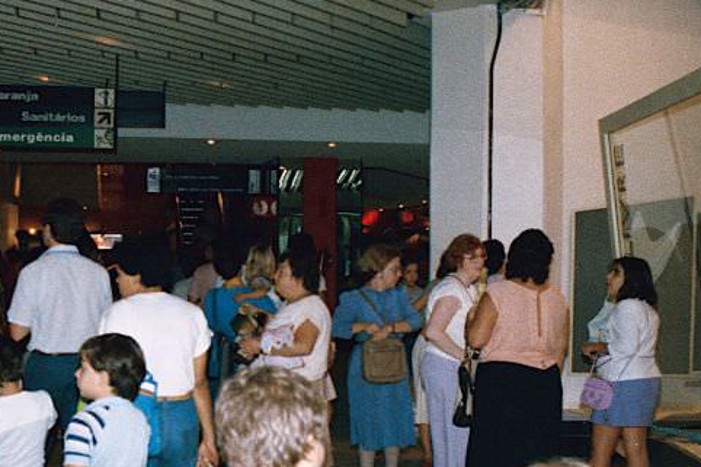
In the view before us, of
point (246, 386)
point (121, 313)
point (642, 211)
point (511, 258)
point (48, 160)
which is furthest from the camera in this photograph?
point (48, 160)

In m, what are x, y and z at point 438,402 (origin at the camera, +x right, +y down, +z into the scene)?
(0.55, 1.05, 5.93)

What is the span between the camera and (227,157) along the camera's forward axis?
15.1 metres

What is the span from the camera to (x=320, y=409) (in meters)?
2.15

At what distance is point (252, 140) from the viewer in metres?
13.4

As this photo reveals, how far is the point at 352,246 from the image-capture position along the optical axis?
1676 centimetres

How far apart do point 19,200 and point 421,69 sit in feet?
53.5

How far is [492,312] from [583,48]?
13.2ft

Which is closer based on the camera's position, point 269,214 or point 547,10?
point 547,10

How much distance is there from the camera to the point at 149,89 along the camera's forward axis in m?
11.3

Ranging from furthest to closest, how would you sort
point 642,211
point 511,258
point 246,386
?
point 642,211
point 511,258
point 246,386

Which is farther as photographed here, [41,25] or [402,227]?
[402,227]

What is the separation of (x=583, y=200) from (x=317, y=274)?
3.53m

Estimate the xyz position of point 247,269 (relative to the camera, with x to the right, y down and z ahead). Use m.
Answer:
(-0.66, 0.23, 6.06)

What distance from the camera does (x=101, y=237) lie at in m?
21.4

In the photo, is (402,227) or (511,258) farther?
(402,227)

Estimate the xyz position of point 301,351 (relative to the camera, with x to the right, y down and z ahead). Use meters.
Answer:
(-0.29, 0.69, 5.53)

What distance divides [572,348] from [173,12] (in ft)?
14.8

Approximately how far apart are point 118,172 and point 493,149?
1255cm

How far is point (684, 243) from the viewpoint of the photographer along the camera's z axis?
740 centimetres

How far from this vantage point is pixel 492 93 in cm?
784

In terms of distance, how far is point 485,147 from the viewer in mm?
7793

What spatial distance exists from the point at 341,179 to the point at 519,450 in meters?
11.2
